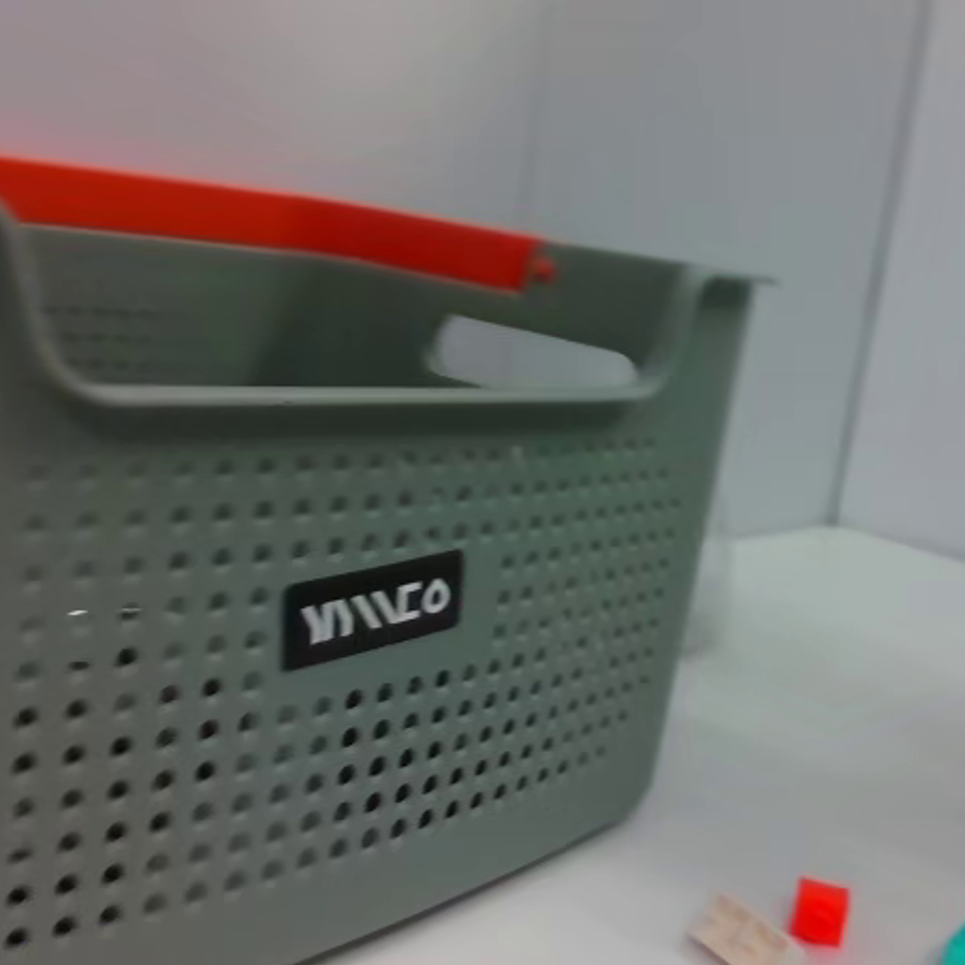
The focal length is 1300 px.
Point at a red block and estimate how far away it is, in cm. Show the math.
Pixel: (818, 906)
Edges: (813, 944), (826, 883)
Span in pixels = √((826 − 813)² + (944 − 883)²) = 62 px
Actual span ≈ 1.8 cm
Distance = focal length × actual span ÷ span in pixels = 1300 × 1.8 ÷ 62 = 37.7 cm
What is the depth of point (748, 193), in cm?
82.6
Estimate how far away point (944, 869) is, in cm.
46.7
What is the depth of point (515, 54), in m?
0.65
